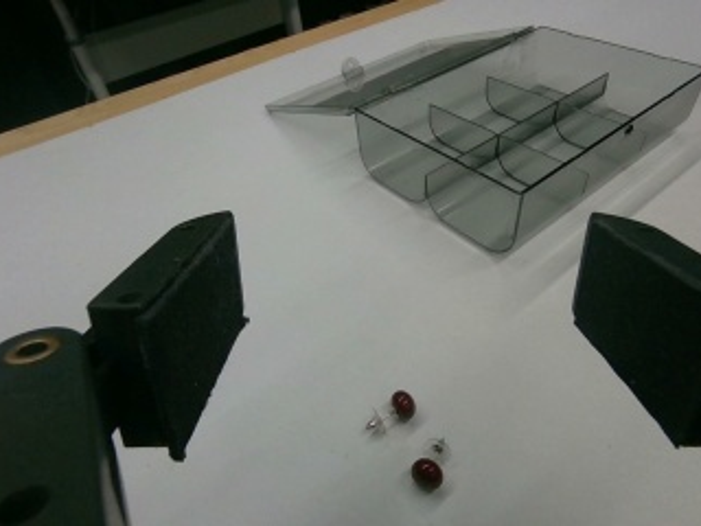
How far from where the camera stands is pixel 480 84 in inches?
13.52

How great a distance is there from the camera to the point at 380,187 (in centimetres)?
30.4

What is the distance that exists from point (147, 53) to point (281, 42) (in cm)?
133.4

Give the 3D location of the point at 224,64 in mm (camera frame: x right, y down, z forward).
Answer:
(-134, -212, 515)

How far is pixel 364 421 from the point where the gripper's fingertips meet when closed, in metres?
0.102

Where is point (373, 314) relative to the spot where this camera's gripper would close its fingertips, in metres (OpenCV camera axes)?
(-0.004, 0.023, 0.120)

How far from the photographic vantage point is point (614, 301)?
0.092 meters

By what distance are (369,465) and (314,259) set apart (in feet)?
0.389

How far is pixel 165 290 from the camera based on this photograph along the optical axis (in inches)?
3.01

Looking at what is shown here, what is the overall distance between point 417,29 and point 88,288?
1.348 ft

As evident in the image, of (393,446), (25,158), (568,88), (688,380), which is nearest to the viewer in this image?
(688,380)

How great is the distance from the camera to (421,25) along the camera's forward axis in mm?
510

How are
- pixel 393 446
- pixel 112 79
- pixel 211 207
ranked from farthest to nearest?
1. pixel 112 79
2. pixel 211 207
3. pixel 393 446

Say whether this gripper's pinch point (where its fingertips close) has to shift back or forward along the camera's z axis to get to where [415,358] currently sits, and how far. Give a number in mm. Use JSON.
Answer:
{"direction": "forward", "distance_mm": 99}

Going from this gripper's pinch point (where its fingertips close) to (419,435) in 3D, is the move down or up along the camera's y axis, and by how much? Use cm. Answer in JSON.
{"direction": "down", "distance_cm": 6.5}

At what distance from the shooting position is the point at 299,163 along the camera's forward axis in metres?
0.336

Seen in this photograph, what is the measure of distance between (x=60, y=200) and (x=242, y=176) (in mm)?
127

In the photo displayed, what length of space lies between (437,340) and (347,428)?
0.186ft

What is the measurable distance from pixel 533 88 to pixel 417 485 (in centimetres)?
32.8

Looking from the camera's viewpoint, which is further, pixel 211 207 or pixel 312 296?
pixel 211 207

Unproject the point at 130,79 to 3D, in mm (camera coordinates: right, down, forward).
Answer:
(-756, -631, 1672)

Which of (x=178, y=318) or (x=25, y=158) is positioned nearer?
(x=178, y=318)

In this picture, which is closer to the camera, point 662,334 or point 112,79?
point 662,334

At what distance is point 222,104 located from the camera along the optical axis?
1.366 ft

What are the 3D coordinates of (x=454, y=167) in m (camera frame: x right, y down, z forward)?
(0.053, -0.048, 0.237)

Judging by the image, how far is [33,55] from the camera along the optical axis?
1463mm

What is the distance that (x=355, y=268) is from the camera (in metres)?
0.255
